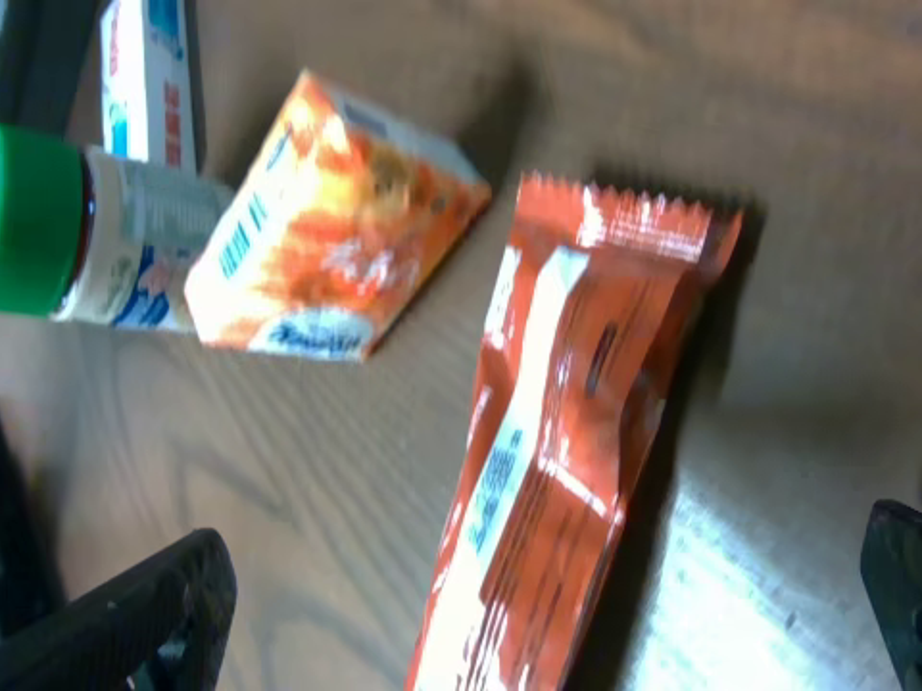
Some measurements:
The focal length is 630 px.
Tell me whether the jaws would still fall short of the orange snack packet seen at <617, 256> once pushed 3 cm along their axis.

yes

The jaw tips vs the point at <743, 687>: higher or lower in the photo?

higher

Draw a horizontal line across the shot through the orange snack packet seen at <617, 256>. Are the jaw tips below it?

yes

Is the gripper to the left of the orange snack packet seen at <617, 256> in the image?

yes

